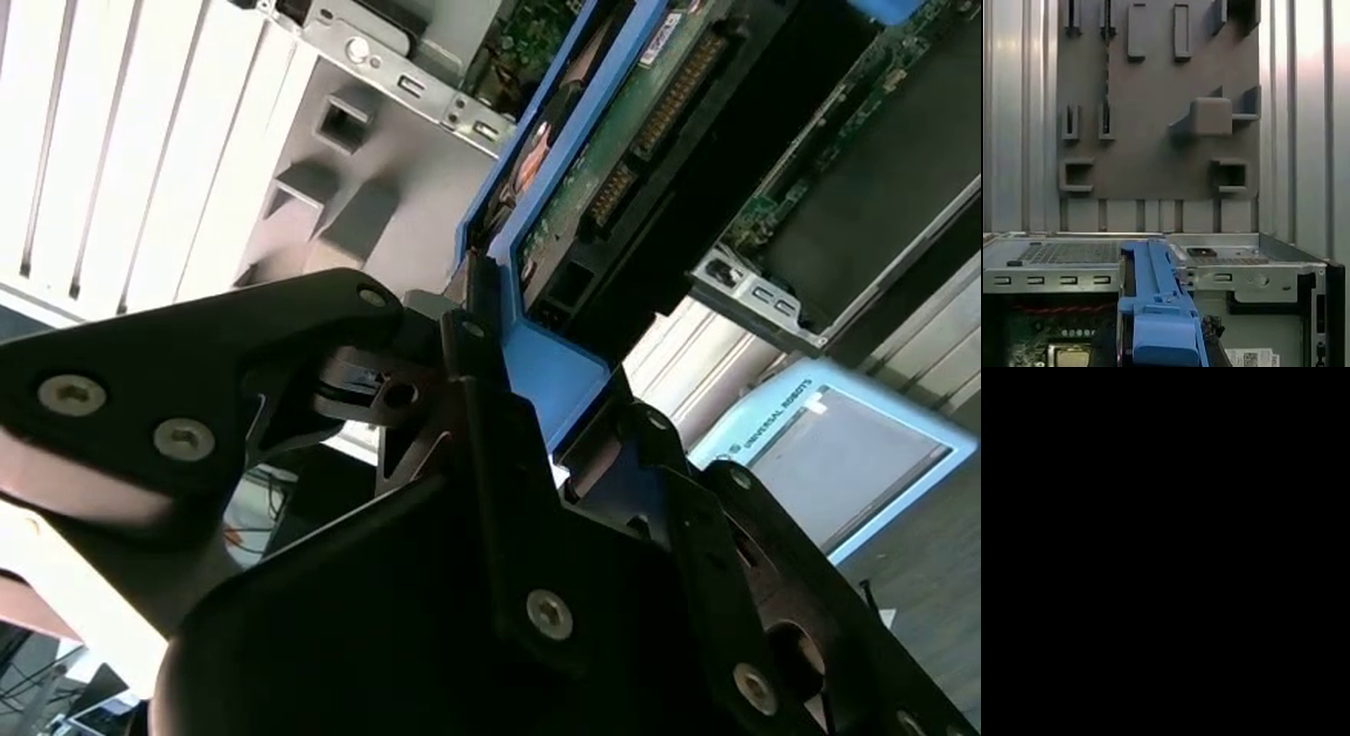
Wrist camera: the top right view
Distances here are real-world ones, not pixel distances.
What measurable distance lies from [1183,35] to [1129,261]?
0.307 meters

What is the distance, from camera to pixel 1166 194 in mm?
476

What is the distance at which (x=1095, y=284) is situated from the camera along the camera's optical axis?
30.8 centimetres

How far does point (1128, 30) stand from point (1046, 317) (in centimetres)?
29.8

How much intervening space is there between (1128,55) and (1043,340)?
0.974 ft

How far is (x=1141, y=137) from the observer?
0.470 meters

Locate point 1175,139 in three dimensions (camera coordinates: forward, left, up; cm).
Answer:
(47.4, -0.8, 4.5)

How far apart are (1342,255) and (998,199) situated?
0.364 metres

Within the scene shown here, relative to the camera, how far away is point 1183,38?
0.464 meters

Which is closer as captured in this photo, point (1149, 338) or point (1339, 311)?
point (1149, 338)

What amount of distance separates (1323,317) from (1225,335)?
0.223 ft

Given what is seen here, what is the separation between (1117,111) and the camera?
18.33 inches

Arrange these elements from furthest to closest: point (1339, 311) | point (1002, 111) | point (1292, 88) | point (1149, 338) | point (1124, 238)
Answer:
point (1292, 88) → point (1002, 111) → point (1124, 238) → point (1339, 311) → point (1149, 338)

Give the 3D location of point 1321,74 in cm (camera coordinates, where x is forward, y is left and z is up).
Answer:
(49.6, -16.2, 11.6)

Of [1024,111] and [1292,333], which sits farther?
[1024,111]

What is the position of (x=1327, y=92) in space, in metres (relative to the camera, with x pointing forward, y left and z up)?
(0.497, -0.168, 0.097)

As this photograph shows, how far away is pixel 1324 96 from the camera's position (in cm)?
49.7

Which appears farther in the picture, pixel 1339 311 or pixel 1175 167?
pixel 1175 167

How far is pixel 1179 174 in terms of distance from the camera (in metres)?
0.477

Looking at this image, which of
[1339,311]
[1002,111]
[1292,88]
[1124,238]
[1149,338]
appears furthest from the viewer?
[1292,88]

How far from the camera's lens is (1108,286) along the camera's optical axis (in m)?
0.310

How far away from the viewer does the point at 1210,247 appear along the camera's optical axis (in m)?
0.468

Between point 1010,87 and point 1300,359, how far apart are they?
0.360 meters
